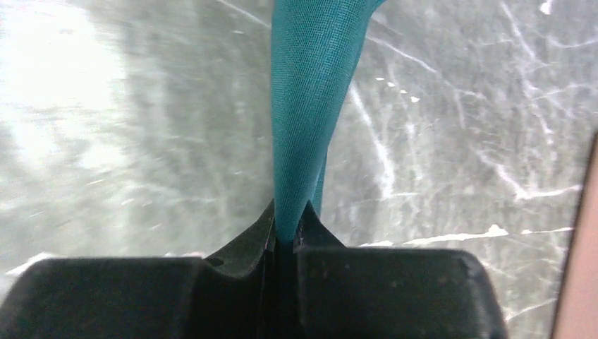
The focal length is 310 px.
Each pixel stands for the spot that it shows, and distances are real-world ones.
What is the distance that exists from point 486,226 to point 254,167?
0.196m

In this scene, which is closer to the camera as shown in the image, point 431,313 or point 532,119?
point 431,313

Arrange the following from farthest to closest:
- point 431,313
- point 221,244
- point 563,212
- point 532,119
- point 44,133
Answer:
point 563,212, point 532,119, point 221,244, point 44,133, point 431,313

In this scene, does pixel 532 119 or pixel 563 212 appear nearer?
pixel 532 119

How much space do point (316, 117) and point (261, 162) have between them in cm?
8.5

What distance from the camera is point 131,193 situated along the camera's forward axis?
6.22 inches

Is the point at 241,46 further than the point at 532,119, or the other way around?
the point at 532,119

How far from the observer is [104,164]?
0.152 m

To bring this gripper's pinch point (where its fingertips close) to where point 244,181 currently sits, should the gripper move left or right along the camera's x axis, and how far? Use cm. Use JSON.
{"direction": "left", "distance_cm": 2.9}

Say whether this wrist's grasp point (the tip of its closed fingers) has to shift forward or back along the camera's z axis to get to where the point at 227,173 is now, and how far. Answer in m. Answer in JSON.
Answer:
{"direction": "forward", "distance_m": 0.023}

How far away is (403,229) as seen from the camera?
0.219 m

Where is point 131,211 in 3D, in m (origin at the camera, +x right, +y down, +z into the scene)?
(-0.091, 0.023, 0.159)

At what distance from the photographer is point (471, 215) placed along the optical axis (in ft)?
0.781

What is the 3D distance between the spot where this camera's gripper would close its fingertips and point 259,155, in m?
0.043

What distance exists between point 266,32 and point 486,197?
8.09 inches

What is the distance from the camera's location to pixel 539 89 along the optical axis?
241 millimetres

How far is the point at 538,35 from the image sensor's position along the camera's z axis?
232mm

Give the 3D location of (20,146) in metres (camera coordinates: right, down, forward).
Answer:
(-0.131, -0.010, 0.140)

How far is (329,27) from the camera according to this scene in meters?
0.092

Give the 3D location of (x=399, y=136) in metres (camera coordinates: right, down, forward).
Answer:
(0.064, -0.021, 0.206)

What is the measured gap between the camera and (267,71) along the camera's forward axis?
0.560 ft

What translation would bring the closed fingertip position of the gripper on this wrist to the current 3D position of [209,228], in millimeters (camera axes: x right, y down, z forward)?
(-48, 16, 25)

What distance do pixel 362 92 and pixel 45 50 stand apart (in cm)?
16.3

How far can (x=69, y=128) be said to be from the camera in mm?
145

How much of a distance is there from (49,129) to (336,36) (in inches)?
5.54

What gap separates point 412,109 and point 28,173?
21.6cm

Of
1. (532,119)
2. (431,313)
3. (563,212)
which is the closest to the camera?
(431,313)
